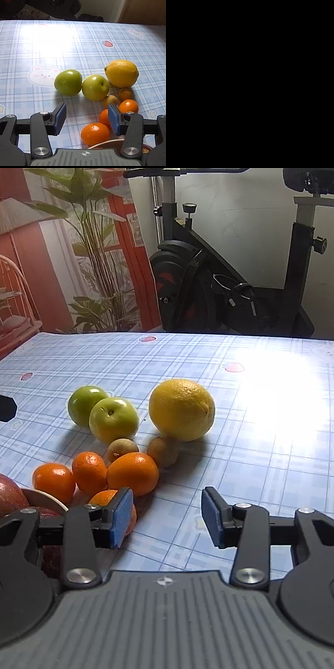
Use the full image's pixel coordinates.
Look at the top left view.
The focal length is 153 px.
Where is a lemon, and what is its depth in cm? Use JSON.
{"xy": [121, 73], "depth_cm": 27.0}
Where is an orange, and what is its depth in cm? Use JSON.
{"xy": [95, 133], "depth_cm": 20.2}
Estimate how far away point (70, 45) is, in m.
0.356
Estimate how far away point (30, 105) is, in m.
0.238
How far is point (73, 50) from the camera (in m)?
0.347
